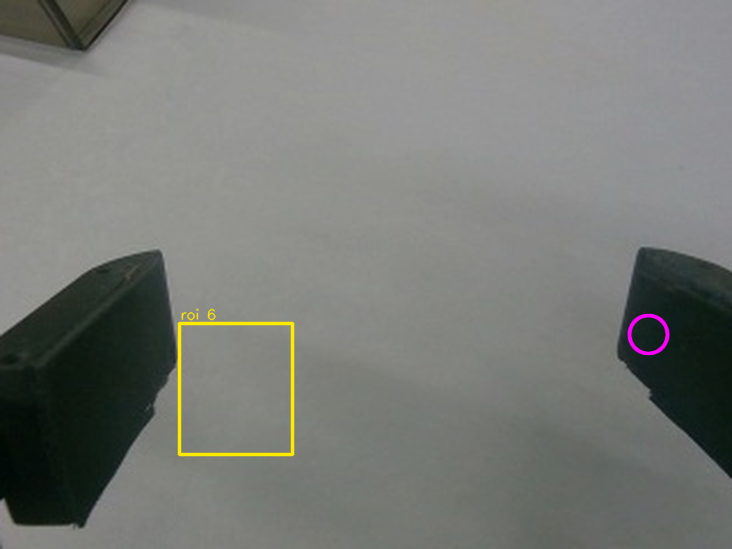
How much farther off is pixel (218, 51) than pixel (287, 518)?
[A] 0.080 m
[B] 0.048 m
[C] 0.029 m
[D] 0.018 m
[A]

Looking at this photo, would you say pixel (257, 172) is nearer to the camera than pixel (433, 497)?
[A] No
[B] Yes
[A]

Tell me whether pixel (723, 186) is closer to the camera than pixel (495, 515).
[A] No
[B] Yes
[A]

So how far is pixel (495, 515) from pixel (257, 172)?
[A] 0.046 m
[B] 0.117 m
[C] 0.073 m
[B]

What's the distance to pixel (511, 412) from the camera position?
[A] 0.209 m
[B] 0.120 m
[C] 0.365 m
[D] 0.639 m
[B]

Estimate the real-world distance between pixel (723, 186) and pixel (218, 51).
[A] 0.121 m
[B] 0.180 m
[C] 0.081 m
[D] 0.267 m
[B]

